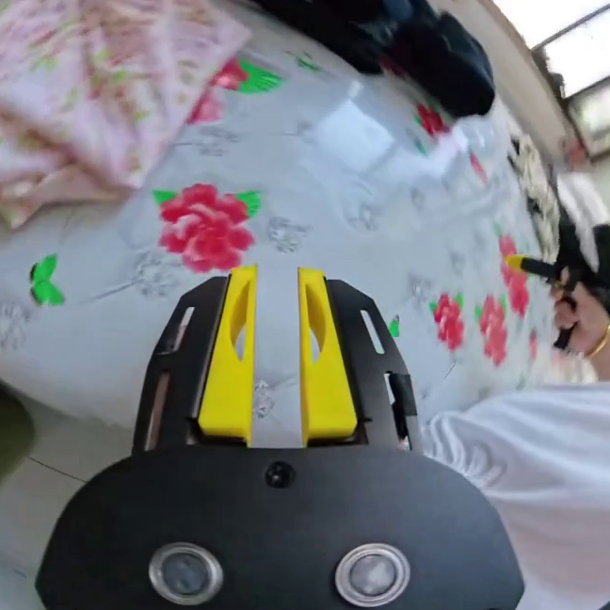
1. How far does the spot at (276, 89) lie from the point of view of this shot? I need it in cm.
~20.0 centimetres
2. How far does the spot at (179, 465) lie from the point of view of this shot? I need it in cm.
~4.9 centimetres
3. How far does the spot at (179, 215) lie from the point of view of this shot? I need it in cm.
~15.1 centimetres
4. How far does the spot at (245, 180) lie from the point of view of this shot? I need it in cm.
~17.6 centimetres
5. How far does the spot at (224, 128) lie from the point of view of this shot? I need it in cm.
~17.1 centimetres
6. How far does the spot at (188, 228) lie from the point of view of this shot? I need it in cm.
~15.3 centimetres
